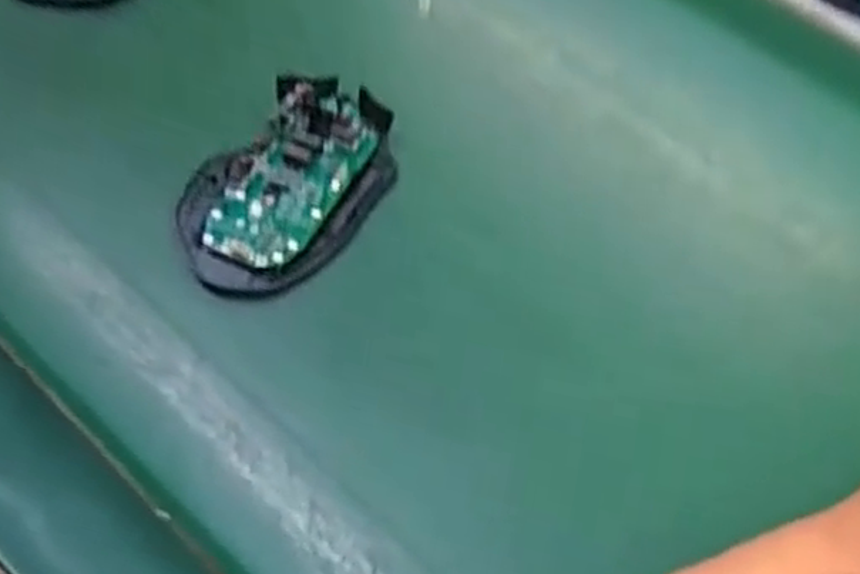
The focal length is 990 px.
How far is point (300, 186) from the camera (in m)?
0.43
